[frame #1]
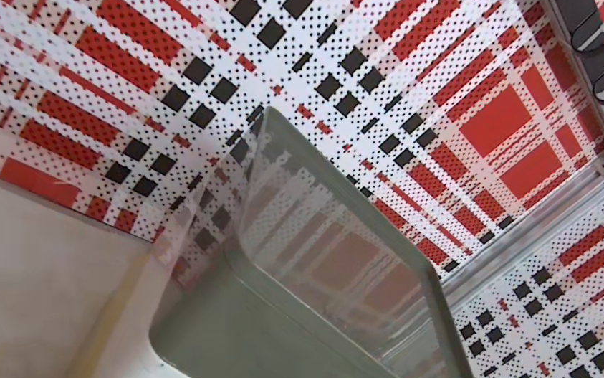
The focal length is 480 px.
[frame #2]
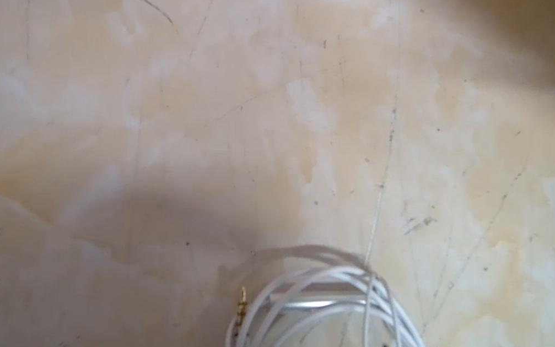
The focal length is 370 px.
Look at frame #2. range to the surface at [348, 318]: 14.1 cm
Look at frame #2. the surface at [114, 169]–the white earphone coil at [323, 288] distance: 8.6 cm
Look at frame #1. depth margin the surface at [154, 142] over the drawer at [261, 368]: 28.6 cm
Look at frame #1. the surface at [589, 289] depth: 63.2 cm
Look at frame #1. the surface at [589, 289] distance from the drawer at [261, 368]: 58.9 cm
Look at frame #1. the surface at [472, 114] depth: 57.3 cm
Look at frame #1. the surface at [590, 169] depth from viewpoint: 67.3 cm
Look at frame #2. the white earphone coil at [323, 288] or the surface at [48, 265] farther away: the white earphone coil at [323, 288]
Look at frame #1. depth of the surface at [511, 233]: 70.7 cm
